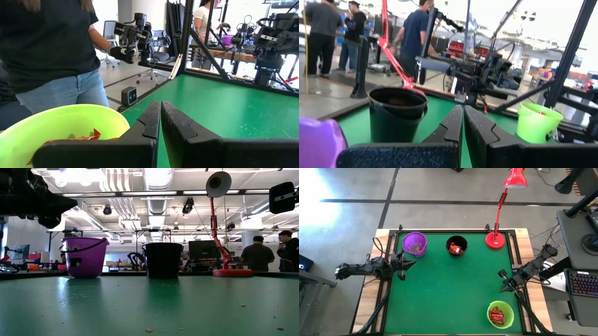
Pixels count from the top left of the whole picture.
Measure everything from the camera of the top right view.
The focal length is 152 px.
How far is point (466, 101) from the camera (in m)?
0.782
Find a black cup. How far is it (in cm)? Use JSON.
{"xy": [396, 114], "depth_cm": 32.0}
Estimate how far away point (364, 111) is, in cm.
49.5
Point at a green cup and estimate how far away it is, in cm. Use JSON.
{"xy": [537, 122], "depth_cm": 51.5}
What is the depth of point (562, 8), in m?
3.856
